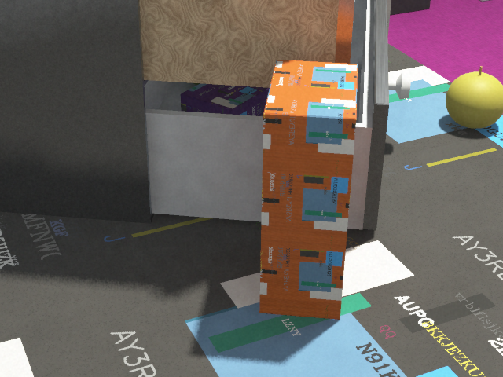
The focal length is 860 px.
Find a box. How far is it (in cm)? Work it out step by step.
Pixel: (306, 187)
Edge pixels: (298, 316), (313, 61)
Span in pixels = sqrt((313 - 298)^2 + (316 - 61)^2) = 255 px
True span ≈ 19.7 cm
Depth = focal length * true span / span in pixels = 860 * 19.7 / 255 = 66.4 cm
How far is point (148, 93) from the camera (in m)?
0.911
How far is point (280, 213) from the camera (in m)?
0.622
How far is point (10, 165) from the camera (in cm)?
76.7
